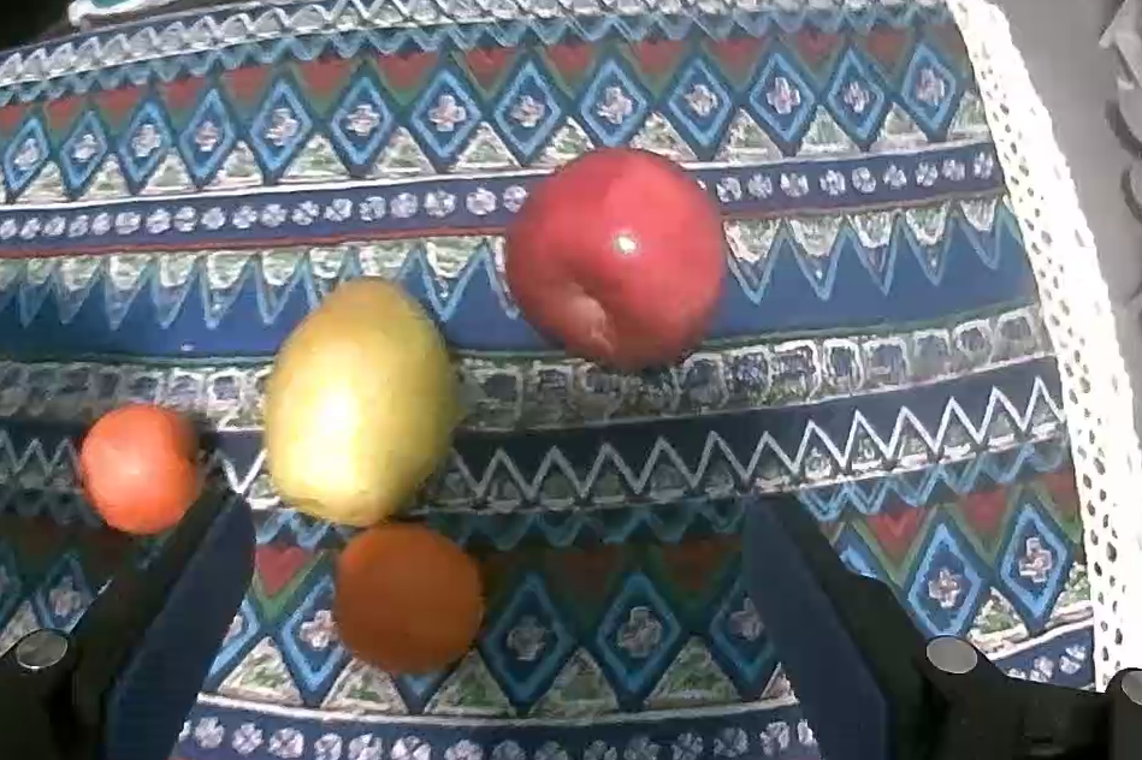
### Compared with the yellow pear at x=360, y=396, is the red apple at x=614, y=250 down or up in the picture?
up

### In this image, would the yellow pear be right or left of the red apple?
left

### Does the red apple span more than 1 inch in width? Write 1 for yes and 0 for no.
1

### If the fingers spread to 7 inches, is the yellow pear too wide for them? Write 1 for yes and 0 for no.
0

